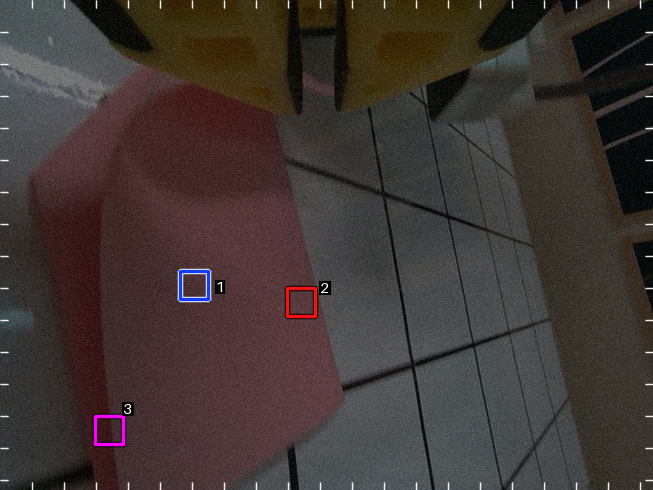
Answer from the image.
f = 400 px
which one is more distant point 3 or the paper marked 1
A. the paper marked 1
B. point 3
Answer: A
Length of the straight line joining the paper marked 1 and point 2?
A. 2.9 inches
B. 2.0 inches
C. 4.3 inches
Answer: B
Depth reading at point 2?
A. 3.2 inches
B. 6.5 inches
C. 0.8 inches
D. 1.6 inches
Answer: B
